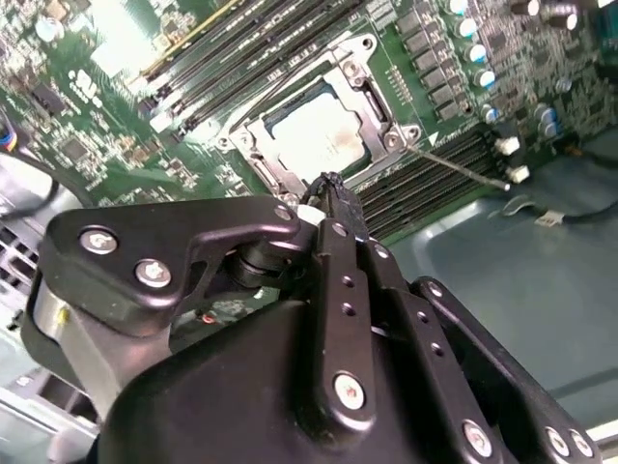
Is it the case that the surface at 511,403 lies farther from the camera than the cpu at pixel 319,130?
No.

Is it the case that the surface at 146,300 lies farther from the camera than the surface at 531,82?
No.

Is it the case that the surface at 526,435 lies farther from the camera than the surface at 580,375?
No.

